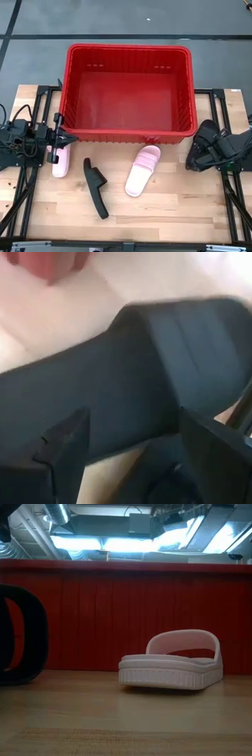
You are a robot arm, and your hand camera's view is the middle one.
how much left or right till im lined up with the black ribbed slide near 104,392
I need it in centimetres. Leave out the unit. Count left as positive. 2.1
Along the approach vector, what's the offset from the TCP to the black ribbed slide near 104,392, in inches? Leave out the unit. 2.5
